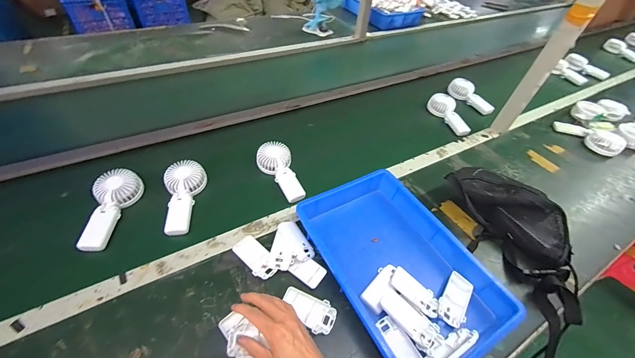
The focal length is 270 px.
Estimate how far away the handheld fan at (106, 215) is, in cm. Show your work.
Edge pixels: (132, 170), (77, 249)
True size ≈ 20.1 cm
Size in the image = sqrt((132 - 77)^2 + (249 - 170)^2) = 96 px
Distance from the camera = focal length * true size / size in the image = 270 * 20.1 / 96 = 56.5 cm
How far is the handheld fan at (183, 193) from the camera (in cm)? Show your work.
Edge pixels: (184, 159), (185, 234)
True size ≈ 16.7 cm
Size in the image = sqrt((185 - 184)^2 + (234 - 159)^2) = 75 px
Distance from the camera = focal length * true size / size in the image = 270 * 16.7 / 75 = 60.1 cm
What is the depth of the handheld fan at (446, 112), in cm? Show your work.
Edge pixels: (431, 96), (471, 130)
True size ≈ 17.6 cm
Size in the image = sqrt((471 - 431)^2 + (130 - 96)^2) = 52 px
Distance from the camera = focal length * true size / size in the image = 270 * 17.6 / 52 = 91.4 cm
